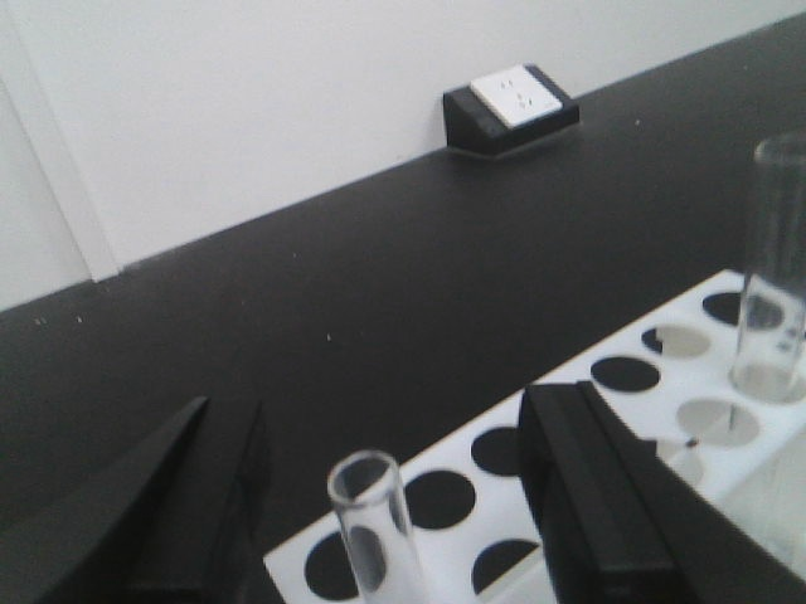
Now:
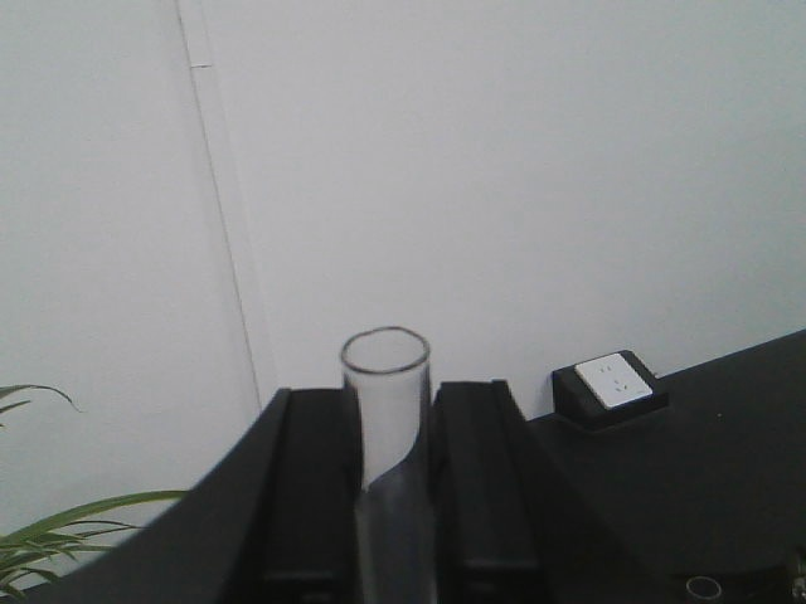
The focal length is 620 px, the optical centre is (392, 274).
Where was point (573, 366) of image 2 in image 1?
[468, 84]
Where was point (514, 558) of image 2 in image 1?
on the gripper
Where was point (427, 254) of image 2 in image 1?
out of view
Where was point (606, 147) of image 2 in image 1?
out of view
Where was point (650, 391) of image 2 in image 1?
[559, 104]
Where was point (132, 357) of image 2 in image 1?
out of view
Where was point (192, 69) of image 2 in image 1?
out of view
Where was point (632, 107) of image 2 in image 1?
out of view
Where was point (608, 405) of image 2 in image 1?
[511, 123]
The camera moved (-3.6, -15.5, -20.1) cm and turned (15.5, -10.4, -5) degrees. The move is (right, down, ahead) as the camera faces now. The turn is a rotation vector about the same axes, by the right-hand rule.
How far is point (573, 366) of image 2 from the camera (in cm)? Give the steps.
Match in image 1: (468, 84)
Lens distortion: small
Corrected for the turn = (468, 84) rotated by (-15.5, 10.4, 5) degrees = (590, 266)
Parallax in y = 266 - 366 = -100 px
Pixels from centre = 266 - 274 = -8 px
Depth = (focal length * move down - pixels from centre * move ahead) / parallax = (620 * (-15.5) - (-8) * (-20.1)) / (-100) = (-9610 - 160.8) / (-100) = -9770.8 / (-100) = 97.7 cm
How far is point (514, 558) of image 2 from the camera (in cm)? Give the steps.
Match in image 1: it moves with the camera, so can't triangulate
Depth by eye ≈ 7.4 cm
